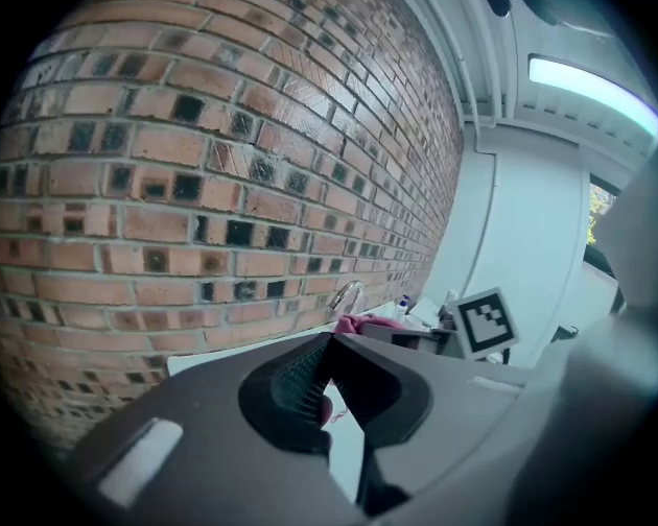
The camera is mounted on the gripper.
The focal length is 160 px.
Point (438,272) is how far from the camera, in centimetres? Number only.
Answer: 143.6
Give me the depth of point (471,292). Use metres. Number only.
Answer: 1.198
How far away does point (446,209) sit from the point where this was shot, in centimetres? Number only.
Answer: 114.8
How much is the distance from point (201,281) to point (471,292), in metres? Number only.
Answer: 1.879
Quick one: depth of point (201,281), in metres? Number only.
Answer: 0.233
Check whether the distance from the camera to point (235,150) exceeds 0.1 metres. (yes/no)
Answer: yes
